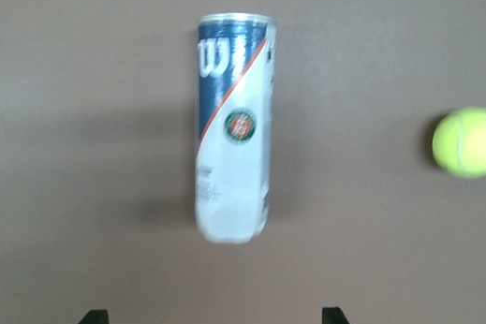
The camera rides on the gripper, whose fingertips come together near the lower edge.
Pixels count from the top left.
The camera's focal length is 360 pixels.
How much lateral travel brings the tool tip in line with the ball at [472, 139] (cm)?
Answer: 23.1 cm to the right
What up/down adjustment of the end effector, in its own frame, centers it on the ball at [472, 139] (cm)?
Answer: 8.0 cm up
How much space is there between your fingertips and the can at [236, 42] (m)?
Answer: around 0.226 m
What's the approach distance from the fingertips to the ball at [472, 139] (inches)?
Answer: around 7.2 in
